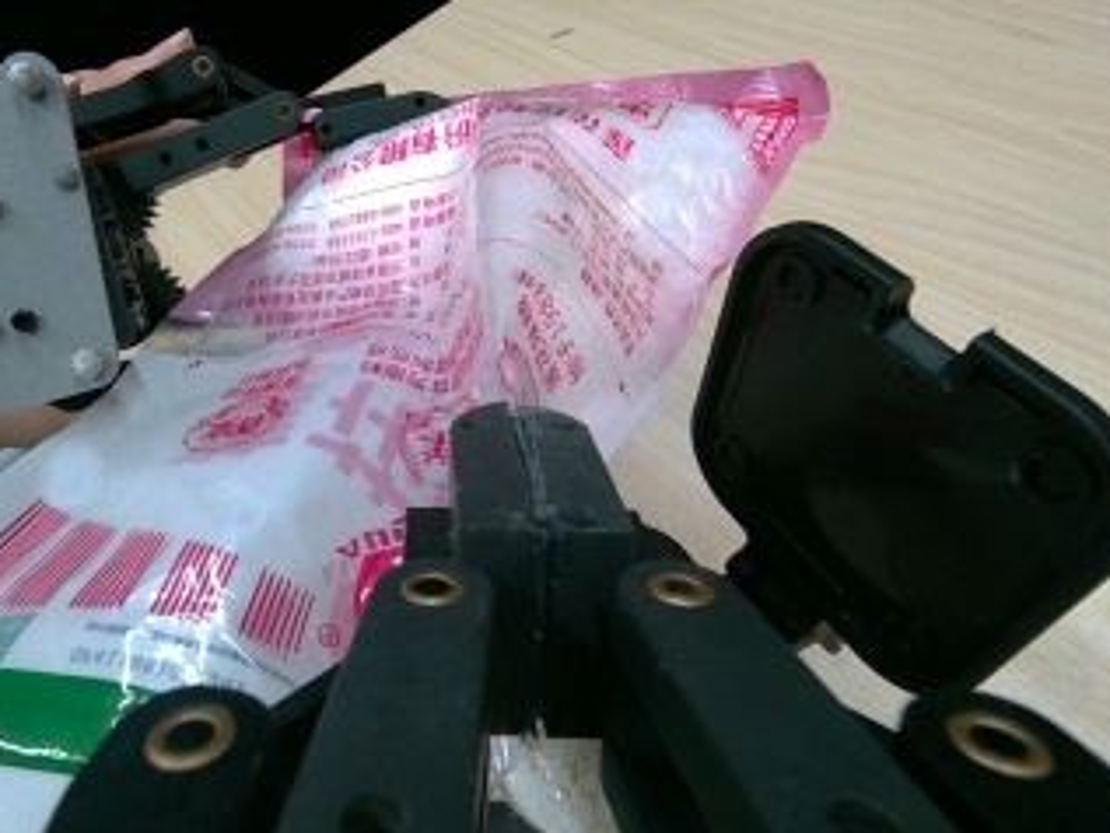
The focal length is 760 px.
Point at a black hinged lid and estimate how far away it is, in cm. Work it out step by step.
Pixel: (915, 509)
Edges: (708, 365), (1075, 604)
Size in the image = sqrt((1075 - 708)^2 + (604 - 365)^2) = 438 px
Real size: about 7.4 cm
Depth = focal length * real size / size in the image = 760 * 7.4 / 438 = 12.8 cm
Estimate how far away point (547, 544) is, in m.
0.08
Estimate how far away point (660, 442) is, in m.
0.29
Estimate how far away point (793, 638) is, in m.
0.17
